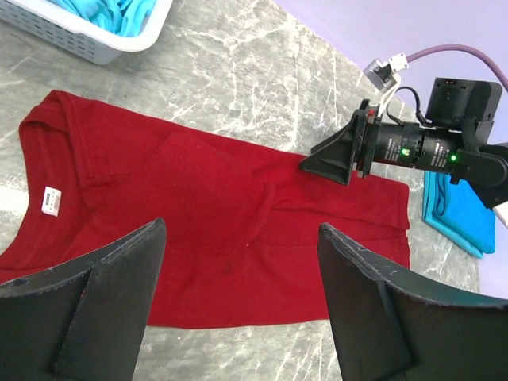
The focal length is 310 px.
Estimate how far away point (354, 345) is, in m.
0.096
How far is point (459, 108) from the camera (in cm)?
36.8
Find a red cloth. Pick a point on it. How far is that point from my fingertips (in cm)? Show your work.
Where the fingertips would meet: at (240, 229), depth ≈ 14.9 cm
Red cloth: at (242, 213), depth ≈ 42.8 cm
Ahead = object depth - fingertip depth = 42.8 - 14.9 = 27.9 cm
Right of the fingertips ≈ -0.8 cm
Down from the fingertips ≈ 1.2 cm
Distance = √(ahead² + right² + down²) = √(27.9² + (-0.8)² + 1.2²) = 27.9 cm
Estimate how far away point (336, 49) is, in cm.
65.0
